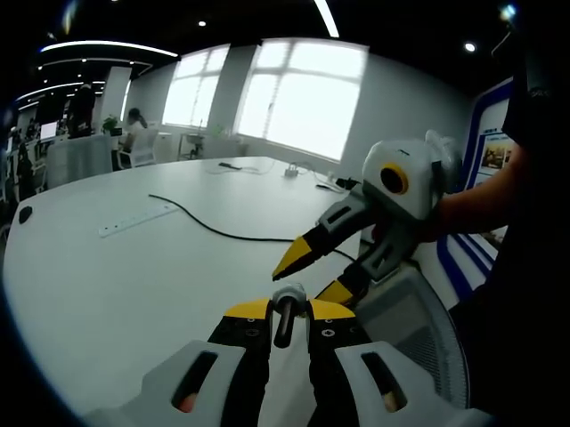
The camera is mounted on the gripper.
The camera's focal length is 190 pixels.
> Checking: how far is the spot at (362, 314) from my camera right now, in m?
0.324m
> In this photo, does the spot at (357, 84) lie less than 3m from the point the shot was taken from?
yes
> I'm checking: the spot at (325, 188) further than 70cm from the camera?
yes
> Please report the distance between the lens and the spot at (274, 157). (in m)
2.693m
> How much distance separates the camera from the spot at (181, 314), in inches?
9.8in
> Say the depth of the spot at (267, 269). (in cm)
42.6cm
